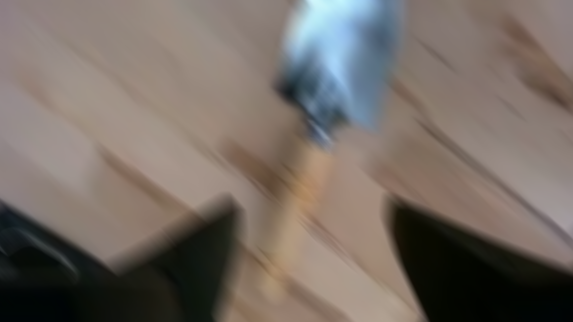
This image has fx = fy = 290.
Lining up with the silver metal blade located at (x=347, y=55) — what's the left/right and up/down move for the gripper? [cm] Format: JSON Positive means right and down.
{"right_cm": 1.3, "down_cm": -5.5}
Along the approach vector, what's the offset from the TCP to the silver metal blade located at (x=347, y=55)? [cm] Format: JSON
{"estimate_cm": 3.4}
